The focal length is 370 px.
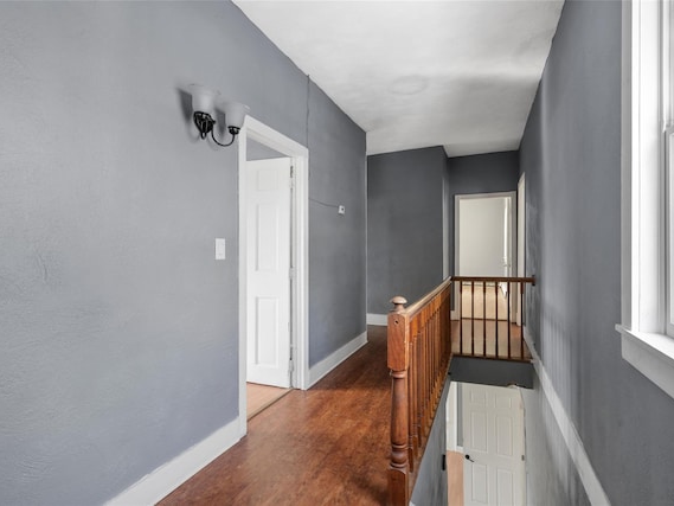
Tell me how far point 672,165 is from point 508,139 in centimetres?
427

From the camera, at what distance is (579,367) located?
2.07 meters

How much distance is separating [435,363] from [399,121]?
2.78 meters

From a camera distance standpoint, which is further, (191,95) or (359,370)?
(359,370)

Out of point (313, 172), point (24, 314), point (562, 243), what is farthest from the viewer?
point (313, 172)

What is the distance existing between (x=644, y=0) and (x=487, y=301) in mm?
6824

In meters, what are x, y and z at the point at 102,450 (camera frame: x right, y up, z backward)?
(-0.95, -0.80, -1.51)

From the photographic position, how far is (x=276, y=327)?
322 cm

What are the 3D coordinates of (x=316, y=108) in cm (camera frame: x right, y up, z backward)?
(-18, 132, -340)

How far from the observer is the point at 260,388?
3.21 metres

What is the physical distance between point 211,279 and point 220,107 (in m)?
0.98

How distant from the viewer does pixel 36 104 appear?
50.9 inches

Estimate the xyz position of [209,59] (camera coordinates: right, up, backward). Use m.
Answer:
(-0.71, 1.08, -2.09)

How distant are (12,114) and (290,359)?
8.07 feet

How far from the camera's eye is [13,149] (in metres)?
1.23

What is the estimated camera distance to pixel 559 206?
2.63 m

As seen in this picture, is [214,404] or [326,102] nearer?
[214,404]

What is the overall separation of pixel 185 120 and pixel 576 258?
7.49 ft

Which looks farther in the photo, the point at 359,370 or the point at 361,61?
the point at 359,370

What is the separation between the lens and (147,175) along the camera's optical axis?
173cm

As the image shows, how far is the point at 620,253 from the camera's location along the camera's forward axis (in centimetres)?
144

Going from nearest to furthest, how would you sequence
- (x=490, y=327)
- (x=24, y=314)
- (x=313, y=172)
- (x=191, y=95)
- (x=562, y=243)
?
(x=24, y=314) → (x=191, y=95) → (x=562, y=243) → (x=313, y=172) → (x=490, y=327)

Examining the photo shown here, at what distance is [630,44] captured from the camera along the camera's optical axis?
1.27 m
